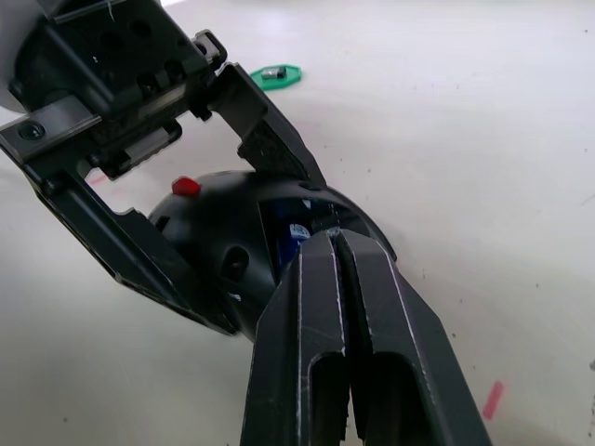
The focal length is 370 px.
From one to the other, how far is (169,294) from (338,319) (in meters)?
0.064

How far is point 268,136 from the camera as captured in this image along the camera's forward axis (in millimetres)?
150

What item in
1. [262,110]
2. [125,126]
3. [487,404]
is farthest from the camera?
[262,110]

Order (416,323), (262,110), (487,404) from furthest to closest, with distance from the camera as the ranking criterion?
(262,110), (487,404), (416,323)

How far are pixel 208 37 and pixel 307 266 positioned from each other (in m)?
0.112

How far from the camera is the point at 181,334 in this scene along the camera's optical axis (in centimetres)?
12.7

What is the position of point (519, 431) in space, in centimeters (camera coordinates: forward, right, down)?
(9.2, 6.0, 5.5)

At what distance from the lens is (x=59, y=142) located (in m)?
0.104

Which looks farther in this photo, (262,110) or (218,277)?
(262,110)

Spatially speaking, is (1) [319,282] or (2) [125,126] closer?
(1) [319,282]

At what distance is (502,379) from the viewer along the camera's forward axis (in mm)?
102

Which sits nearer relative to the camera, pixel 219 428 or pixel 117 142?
pixel 219 428

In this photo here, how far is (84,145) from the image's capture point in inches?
4.40

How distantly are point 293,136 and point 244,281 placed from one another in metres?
0.069

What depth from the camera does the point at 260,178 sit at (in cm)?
13.8

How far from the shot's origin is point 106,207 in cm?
10.7

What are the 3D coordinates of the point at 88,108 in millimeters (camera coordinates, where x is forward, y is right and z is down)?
(109, -62, -35)

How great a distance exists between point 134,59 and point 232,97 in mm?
47

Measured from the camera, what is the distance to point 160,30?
0.121 m

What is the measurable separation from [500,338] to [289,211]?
79 millimetres

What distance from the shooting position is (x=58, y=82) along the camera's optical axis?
4.28 inches

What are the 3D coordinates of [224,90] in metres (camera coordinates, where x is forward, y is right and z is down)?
(0.153, -0.029, -0.056)
